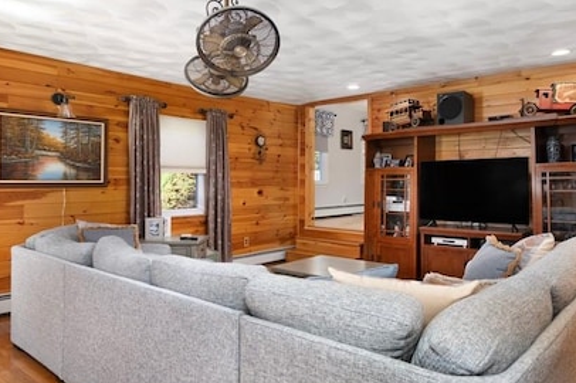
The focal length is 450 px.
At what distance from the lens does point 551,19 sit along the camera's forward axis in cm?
311

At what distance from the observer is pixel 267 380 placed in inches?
60.9

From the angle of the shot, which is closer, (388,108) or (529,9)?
(529,9)

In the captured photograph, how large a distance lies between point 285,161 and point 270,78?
1819mm

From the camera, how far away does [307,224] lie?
6.81 m

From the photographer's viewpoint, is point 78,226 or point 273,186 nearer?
point 78,226

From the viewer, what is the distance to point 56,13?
3.33 meters

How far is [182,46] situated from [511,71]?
3418 millimetres

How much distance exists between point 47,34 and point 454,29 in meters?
3.31

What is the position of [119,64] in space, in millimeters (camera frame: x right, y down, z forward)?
(-1699, -1303, 4676)

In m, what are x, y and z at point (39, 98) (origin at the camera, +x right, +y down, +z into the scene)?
(-2.35, -0.89, 4.44)

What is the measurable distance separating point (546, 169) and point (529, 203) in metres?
0.41

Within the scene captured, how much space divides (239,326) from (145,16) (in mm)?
2609

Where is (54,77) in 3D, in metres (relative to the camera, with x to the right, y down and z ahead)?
(-2.26, -1.12, 4.53)

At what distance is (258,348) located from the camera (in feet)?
5.20

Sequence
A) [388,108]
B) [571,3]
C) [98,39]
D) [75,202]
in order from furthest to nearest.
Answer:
[388,108] → [75,202] → [98,39] → [571,3]

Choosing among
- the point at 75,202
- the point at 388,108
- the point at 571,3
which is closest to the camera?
the point at 571,3

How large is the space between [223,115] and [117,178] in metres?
1.55

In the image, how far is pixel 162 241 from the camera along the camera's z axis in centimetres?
451

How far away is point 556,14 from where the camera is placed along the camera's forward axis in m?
3.03

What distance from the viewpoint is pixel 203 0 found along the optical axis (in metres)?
3.01

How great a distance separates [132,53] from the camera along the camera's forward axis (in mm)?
4265

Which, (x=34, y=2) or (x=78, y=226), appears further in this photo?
(x=78, y=226)
